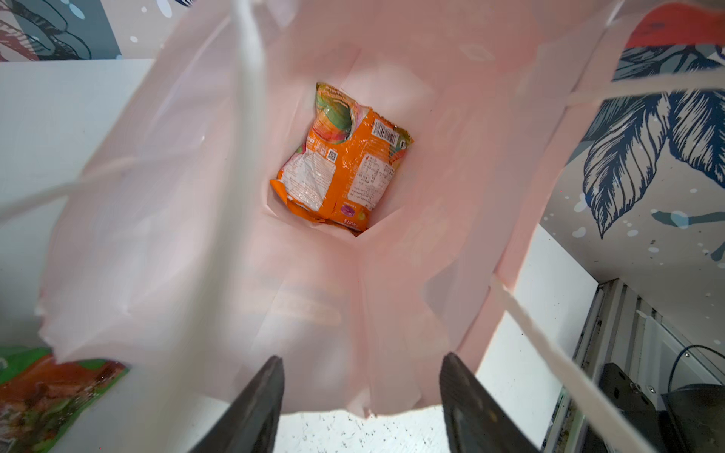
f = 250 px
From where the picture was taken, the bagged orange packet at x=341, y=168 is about 293 millimetres away.
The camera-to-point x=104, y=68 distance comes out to 359 millimetres.
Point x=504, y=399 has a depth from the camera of 297 millimetres.
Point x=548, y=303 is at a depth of 408 millimetres.
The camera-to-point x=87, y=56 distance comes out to 366 millimetres.
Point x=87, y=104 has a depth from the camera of 321 millimetres.
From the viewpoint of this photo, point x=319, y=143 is 286 millimetres away.
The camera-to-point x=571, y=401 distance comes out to 323 millimetres.
